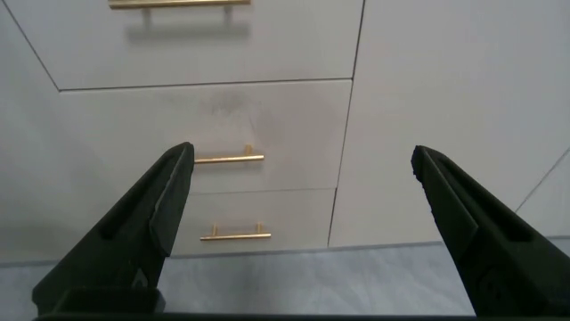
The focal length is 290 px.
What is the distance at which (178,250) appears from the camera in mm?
682

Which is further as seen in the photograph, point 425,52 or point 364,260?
point 364,260

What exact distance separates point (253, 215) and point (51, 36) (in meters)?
0.424

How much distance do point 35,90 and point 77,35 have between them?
0.111m

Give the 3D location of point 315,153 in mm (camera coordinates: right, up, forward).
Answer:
(53, 11, 487)

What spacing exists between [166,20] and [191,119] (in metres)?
0.139

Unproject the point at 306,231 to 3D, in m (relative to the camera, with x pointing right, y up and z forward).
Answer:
(0.051, -0.161, 0.658)

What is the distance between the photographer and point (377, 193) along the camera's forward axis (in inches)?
22.77

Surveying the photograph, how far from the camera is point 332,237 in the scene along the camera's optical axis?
0.679 meters

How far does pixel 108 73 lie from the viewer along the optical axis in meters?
0.366

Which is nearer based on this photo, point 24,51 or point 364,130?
point 24,51

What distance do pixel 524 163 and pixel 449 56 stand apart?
0.325 metres

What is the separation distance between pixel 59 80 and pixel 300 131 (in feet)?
1.077

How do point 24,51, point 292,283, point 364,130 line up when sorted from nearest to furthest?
1. point 24,51
2. point 364,130
3. point 292,283

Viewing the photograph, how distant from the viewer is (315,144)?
474mm

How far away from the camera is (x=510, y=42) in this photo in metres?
0.372

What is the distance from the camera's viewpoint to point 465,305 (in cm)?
68.8

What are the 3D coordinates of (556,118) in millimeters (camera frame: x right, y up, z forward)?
(442, 68, 470)

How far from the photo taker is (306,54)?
1.204 feet

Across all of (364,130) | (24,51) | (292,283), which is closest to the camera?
(24,51)

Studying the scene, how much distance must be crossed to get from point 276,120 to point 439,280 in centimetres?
61.4

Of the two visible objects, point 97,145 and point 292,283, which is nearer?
point 97,145

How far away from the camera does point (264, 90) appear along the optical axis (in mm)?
397
